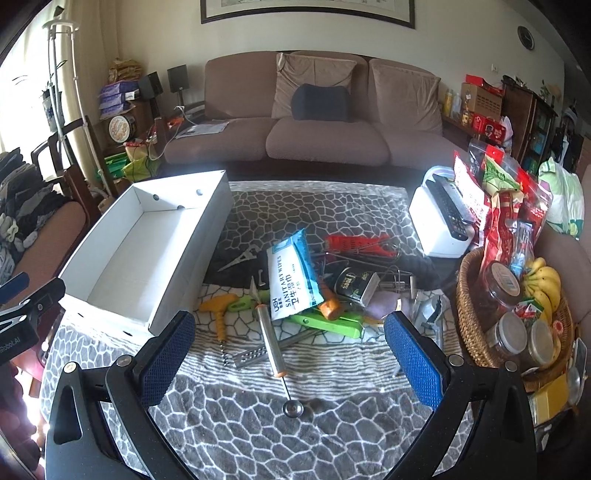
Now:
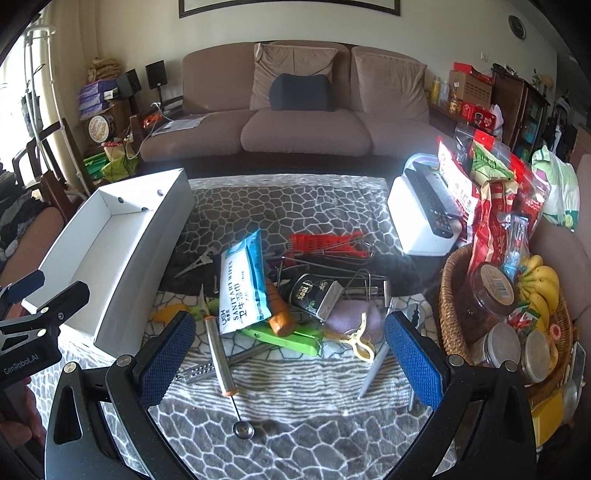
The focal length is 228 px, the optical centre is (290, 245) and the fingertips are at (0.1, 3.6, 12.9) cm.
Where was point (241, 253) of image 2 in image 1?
[289, 249]
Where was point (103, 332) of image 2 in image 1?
[158, 318]
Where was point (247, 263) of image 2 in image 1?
[297, 257]
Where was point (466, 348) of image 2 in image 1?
[481, 331]
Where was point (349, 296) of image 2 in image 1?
[382, 288]
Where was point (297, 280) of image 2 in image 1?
[341, 272]
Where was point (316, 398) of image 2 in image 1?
[357, 377]
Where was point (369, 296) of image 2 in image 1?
[398, 289]
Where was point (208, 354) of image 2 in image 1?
[257, 340]
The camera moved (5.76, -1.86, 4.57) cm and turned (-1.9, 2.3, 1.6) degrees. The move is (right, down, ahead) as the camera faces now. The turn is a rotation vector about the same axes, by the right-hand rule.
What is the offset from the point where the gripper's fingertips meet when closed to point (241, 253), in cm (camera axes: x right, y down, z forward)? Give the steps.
Match in image 1: (289, 249)
Lens distortion: small
Corrected for the turn = (289, 249) rotated by (1.9, -2.3, -1.6) degrees = (280, 242)
Shift in x = 280 − 241 = 39 px
Pixels from centre = 280 − 290 = -10 px
Depth = (focal length × move right − pixels from centre × move ahead) / shift = (228 × 5.76 − (-10) × 4.57) / 39 = (1313.28 − (-45.7)) / 39 = 1358.98 / 39 = 34.8 cm
Right of the camera ≈ -7.6 cm
Down from the camera ≈ 1.4 cm
Offset = (right, down, depth) − fingertips = (-7.6, 1.4, 34.8) − (0.1, 3.6, 12.9) = (-7.7, -2.2, 21.9) cm
Between the fingers? no
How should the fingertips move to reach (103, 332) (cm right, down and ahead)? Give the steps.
Match in image 1: (158, 318)
Lens distortion: too large to triangulate
Depth by eye ≈ 19.8 cm
Right of the camera ≈ -23.5 cm
Down from the camera ≈ 11.0 cm
Offset = (right, down, depth) − fingertips = (-23.5, 11.0, 19.8) − (0.1, 3.6, 12.9) = (-23.6, 7.4, 6.9) cm
Between the fingers? no
